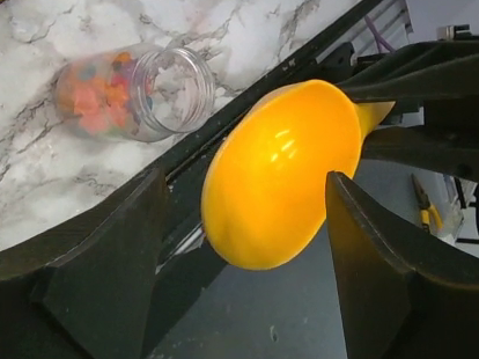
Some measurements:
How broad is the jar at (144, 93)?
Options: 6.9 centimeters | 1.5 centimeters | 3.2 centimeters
6.9 centimeters
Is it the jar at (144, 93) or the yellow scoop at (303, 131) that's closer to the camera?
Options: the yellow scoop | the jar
the yellow scoop
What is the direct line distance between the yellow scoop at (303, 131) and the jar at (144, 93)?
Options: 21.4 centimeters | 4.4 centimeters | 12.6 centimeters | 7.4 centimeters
12.6 centimeters
